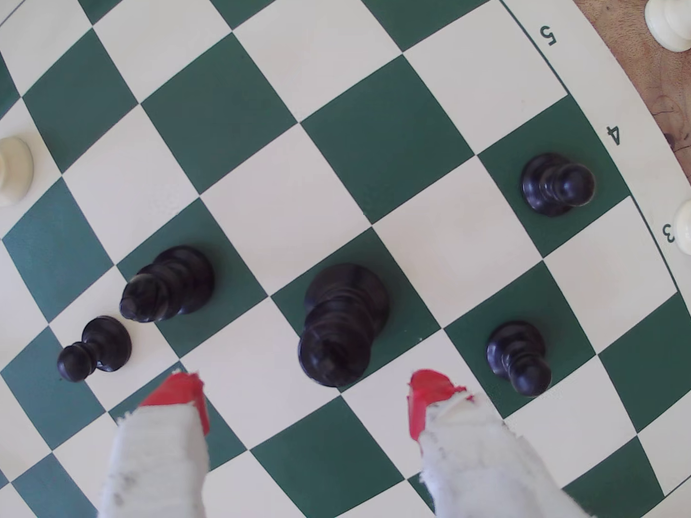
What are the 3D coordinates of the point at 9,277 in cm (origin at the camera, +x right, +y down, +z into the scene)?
(-12.3, 0.6, 18.3)

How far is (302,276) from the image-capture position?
6.92 inches

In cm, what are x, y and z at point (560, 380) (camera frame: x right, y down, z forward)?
(6.8, 3.8, 17.5)

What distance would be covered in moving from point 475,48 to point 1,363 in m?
0.202

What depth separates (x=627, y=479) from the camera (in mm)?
178

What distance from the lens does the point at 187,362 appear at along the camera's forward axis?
0.596 feet

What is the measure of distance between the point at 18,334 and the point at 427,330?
5.76 inches

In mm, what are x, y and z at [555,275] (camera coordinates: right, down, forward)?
(64, 5, 171)

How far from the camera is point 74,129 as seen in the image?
6.90 inches

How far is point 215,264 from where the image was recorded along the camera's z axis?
6.98 inches

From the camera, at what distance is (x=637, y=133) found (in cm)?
16.4

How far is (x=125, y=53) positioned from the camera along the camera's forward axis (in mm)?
171

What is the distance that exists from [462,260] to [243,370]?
0.248 feet

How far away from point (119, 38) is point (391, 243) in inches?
4.45

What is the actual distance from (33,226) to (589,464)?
21.0 centimetres

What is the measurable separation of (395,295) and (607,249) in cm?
6.8

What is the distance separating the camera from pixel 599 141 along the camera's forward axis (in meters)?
0.165

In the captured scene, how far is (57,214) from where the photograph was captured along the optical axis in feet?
0.588
